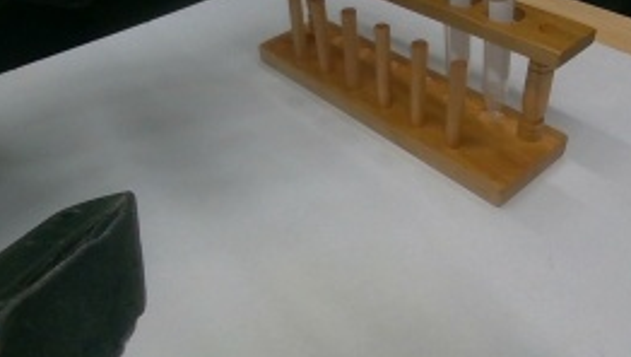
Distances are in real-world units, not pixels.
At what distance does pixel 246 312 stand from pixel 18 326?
8.19 inches

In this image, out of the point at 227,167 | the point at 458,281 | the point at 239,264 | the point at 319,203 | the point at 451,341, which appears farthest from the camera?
the point at 227,167

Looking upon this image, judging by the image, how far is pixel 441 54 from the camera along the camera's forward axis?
0.420 meters

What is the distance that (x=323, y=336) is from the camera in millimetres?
248

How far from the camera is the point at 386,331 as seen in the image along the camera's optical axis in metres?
0.246

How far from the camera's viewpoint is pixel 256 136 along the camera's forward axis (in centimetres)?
36.9

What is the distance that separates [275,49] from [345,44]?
0.305 feet

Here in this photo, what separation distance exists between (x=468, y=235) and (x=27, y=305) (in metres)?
0.251

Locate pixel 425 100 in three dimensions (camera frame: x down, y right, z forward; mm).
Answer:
(-48, 68, 320)

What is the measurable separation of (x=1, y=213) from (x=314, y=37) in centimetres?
23.5

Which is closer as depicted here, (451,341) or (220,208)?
(451,341)

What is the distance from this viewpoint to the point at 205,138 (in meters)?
0.371

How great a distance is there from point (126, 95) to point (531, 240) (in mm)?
320

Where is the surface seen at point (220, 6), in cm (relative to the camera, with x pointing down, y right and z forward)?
(-17.3, -9.5, 53.2)

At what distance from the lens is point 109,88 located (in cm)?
43.5

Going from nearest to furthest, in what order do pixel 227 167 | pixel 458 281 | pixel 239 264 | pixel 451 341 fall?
pixel 451 341 < pixel 458 281 < pixel 239 264 < pixel 227 167

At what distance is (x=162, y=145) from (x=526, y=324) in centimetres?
25.9

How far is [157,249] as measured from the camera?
0.300 m

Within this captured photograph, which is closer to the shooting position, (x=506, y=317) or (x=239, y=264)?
(x=506, y=317)

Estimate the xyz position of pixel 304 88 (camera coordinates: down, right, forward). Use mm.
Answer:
(-70, -8, 407)

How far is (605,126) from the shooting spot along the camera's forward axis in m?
0.337

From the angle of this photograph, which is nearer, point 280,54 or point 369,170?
point 369,170

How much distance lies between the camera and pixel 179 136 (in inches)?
14.87
